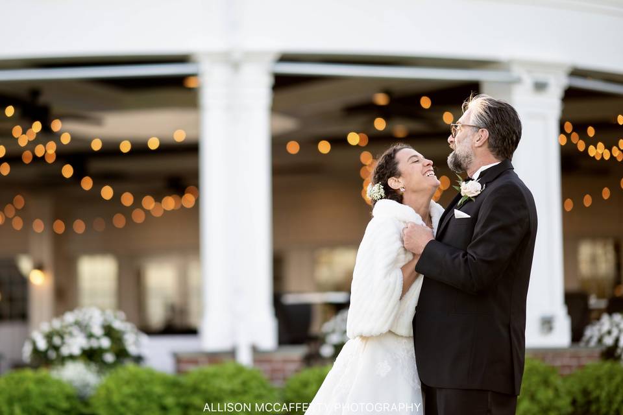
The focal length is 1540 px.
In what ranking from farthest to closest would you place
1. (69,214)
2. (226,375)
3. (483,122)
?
(69,214) → (226,375) → (483,122)

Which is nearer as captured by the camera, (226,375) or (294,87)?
(226,375)

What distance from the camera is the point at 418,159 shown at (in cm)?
685

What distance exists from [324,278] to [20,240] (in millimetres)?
6614

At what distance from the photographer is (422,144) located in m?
27.4

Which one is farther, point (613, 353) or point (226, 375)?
point (613, 353)

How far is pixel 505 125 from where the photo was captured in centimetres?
619

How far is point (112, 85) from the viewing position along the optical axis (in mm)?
20719

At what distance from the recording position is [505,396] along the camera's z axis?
6.07 metres

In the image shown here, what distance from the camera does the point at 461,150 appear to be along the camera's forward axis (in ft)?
20.9

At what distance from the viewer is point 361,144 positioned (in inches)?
1082

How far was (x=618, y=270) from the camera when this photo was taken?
29.9m

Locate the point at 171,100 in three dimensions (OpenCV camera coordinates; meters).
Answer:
(-1.98, -1.52, 21.86)

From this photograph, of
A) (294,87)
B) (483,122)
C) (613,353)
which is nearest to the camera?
(483,122)

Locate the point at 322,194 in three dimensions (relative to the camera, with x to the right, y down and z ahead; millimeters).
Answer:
(220, -260, 31731)

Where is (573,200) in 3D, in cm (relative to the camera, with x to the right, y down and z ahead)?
(500, -14, 2950)

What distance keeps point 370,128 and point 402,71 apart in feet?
30.9

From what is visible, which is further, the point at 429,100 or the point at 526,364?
the point at 429,100

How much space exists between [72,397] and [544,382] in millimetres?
3989

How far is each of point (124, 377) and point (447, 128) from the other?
12.0m

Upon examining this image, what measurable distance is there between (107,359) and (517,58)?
503 centimetres

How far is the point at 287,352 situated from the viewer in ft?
46.6

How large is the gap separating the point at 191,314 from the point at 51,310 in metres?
3.09
